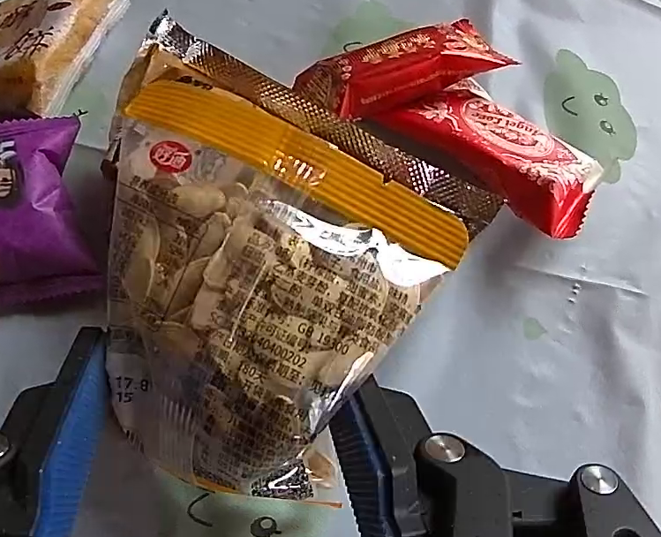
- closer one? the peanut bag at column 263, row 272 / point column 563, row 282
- The peanut bag at column 263, row 272.
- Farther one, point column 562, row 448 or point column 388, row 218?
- Point column 562, row 448.
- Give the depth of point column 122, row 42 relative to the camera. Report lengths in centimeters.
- 20.3 centimeters.
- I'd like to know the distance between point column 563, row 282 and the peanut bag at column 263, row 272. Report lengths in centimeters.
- 11.5 centimeters.
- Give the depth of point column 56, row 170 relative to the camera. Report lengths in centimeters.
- 15.1 centimeters.
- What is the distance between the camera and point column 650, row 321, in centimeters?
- 16.6 centimeters.
